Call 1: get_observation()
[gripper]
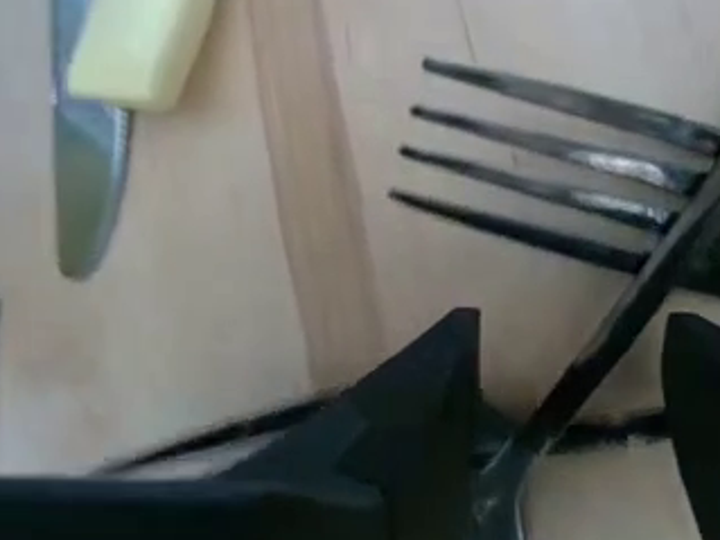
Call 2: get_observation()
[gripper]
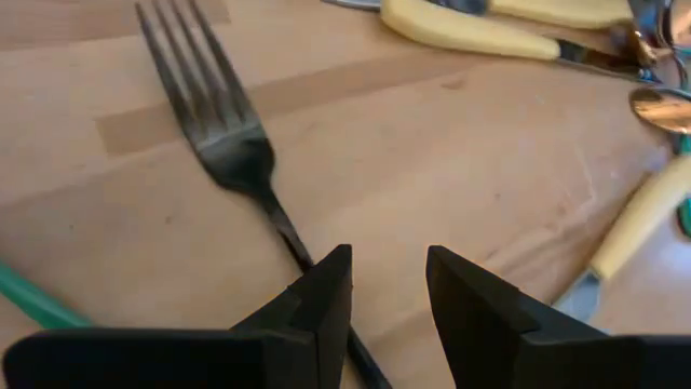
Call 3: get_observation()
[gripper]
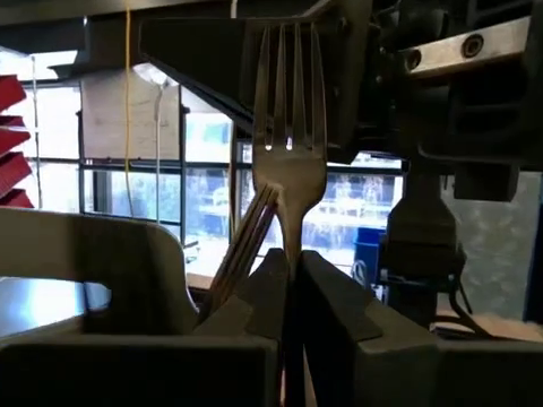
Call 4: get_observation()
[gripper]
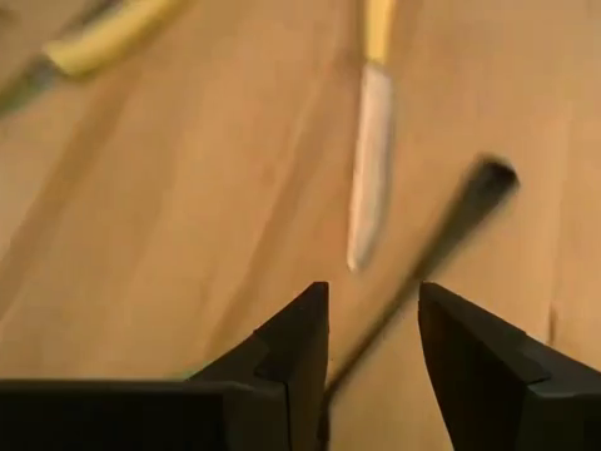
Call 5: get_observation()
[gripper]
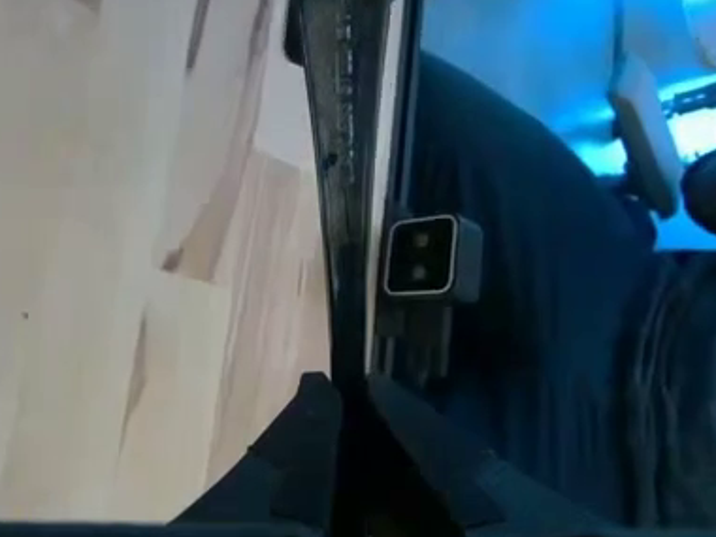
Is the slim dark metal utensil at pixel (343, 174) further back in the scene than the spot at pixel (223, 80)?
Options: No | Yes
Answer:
No
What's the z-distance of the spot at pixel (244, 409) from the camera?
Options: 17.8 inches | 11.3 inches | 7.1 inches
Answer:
11.3 inches
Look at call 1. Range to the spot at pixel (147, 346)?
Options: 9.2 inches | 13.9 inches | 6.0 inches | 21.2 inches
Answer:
6.0 inches
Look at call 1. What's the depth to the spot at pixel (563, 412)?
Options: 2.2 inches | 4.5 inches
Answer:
4.5 inches
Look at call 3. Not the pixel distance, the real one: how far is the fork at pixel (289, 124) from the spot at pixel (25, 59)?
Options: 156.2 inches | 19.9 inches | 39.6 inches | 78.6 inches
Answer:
156.2 inches
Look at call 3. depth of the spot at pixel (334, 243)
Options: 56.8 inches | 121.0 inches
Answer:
121.0 inches
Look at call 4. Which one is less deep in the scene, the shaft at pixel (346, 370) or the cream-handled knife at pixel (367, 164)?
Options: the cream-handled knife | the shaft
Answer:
the shaft
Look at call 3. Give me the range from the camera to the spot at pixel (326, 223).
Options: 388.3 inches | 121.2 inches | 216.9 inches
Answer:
121.2 inches
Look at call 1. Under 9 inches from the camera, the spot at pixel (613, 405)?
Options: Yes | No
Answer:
Yes
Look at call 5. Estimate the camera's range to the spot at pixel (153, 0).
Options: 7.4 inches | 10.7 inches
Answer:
10.7 inches
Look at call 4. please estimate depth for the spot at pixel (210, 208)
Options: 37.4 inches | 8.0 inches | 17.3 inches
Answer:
8.0 inches
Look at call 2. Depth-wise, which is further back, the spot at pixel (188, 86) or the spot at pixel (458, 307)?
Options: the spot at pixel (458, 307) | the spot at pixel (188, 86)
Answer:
the spot at pixel (188, 86)
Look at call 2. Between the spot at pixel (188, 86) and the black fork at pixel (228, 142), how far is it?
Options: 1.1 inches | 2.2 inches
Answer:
1.1 inches
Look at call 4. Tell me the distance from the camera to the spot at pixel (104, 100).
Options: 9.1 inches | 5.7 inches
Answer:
9.1 inches
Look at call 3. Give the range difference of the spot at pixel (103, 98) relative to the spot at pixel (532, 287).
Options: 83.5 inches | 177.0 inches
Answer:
83.5 inches
